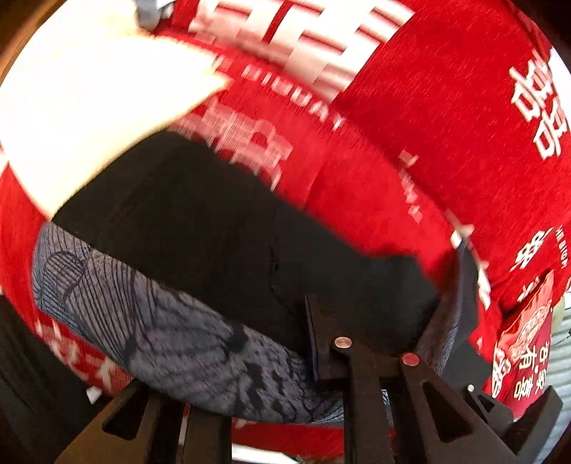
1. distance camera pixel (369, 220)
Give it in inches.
Approx. 11.0 in
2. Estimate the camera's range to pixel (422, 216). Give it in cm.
Approx. 36.3 cm
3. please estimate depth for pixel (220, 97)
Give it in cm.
Approx. 22.0 cm
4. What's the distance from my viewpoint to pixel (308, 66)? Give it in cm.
Approx. 30.3 cm
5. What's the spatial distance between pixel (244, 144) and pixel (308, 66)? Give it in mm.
Approx. 243 mm
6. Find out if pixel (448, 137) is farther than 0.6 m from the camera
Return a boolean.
False
